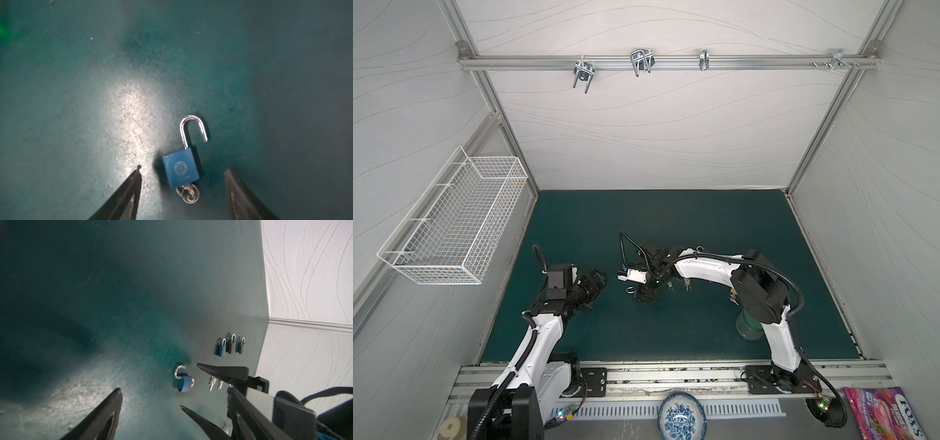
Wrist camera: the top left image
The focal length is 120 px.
Tell me how the hand must move, in its own frame, to be at the padlock near (180, 170). Answer: 1 millimeter to the left, 1 millimeter up, 5 millimeters forward
